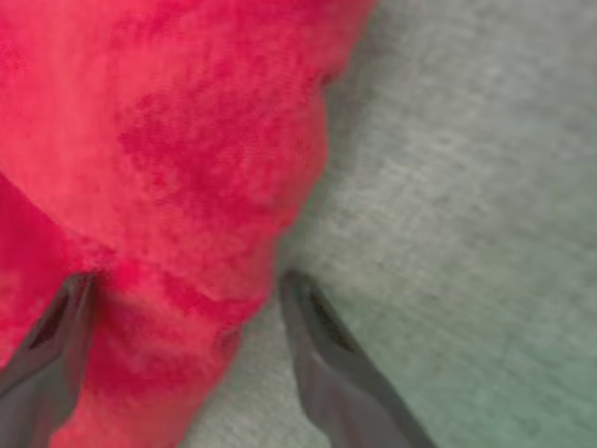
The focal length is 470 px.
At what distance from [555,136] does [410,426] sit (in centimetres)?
5.2

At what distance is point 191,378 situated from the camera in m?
0.103

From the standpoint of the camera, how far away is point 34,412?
2.52 inches

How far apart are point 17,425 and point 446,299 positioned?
78mm

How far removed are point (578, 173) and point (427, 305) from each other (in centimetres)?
3.2

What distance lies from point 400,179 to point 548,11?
0.033 metres

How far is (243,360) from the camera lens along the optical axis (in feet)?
0.363

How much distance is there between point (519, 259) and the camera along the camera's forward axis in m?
0.091

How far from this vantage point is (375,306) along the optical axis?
3.92 inches

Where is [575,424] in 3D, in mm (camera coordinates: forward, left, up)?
(92, -48, -35)

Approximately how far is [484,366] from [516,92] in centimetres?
4.8

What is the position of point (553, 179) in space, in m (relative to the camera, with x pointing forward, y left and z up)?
(0.088, -0.040, 0.007)

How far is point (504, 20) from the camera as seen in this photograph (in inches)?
3.43

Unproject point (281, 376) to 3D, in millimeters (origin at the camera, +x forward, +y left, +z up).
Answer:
(108, 4, -35)

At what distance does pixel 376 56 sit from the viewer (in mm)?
93

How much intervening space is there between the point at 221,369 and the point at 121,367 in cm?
2.5

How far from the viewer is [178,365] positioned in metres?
0.102

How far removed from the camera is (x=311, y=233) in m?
0.101
